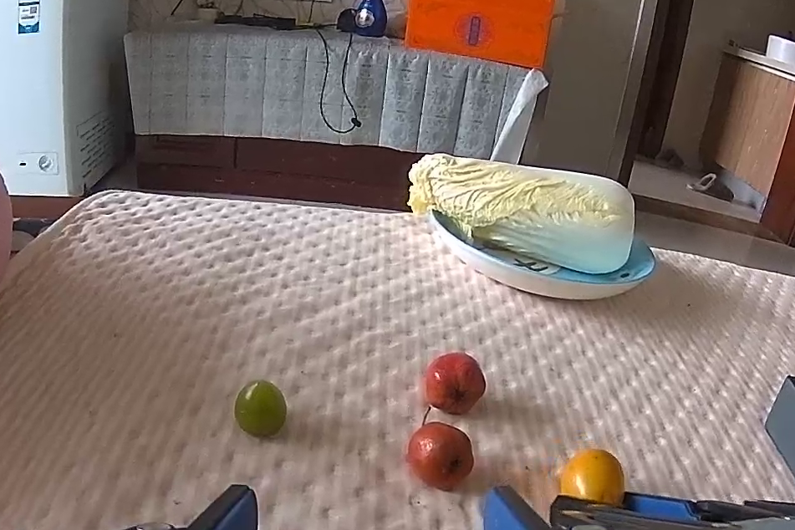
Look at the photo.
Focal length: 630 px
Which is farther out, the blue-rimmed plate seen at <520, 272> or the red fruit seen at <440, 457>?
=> I think the blue-rimmed plate.
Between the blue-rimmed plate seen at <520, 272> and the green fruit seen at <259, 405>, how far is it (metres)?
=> 0.239 m
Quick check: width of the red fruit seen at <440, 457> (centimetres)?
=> About 3.3 cm.
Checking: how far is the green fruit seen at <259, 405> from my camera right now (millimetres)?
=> Estimated at 306 mm.
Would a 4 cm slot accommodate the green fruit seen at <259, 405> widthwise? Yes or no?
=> Yes
